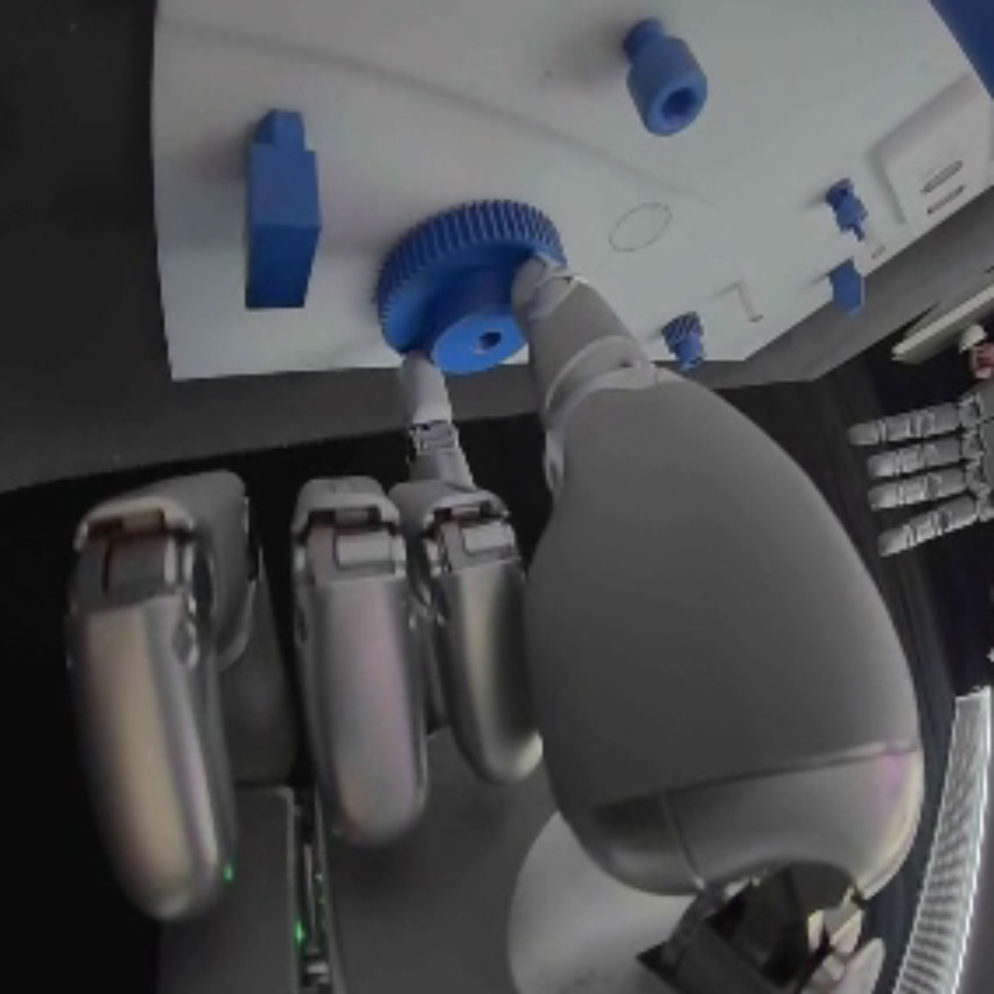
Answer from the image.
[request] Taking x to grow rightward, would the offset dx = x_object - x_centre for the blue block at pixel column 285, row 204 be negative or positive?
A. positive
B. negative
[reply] B.
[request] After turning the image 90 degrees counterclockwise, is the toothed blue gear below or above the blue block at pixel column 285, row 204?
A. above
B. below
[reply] A.
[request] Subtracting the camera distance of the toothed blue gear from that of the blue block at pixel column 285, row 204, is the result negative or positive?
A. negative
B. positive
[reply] A.
